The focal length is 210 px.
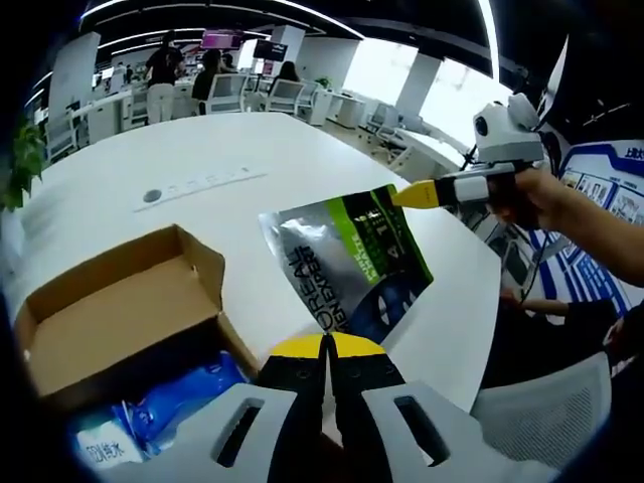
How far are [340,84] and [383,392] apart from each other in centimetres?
608.6

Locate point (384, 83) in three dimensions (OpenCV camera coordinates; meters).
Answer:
(1.330, -3.722, 3.951)

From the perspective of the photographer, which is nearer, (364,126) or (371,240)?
(371,240)

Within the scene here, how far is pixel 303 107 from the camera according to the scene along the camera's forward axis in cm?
325.4

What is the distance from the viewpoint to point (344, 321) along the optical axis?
0.483ft

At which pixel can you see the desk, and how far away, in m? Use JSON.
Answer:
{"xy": [332, 161], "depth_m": 0.591}

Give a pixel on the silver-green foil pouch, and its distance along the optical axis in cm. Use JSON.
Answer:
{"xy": [352, 266], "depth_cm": 16.0}

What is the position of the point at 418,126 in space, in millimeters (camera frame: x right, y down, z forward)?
(1832, -2324, 3670)

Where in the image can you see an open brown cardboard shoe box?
(121, 302)

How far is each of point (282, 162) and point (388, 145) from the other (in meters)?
3.538

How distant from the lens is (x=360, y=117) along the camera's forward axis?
426.7cm

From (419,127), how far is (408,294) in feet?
15.041

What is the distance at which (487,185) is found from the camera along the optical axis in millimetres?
146

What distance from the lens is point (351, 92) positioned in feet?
14.233

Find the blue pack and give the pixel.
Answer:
(150, 409)

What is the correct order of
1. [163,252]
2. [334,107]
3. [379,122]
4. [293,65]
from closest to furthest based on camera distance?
[163,252], [293,65], [379,122], [334,107]

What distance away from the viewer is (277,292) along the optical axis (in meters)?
0.246

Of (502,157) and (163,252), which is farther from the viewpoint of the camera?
(163,252)

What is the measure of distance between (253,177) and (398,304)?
37.4 centimetres

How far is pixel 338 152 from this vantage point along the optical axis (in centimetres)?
66.9

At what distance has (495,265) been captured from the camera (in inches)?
18.21
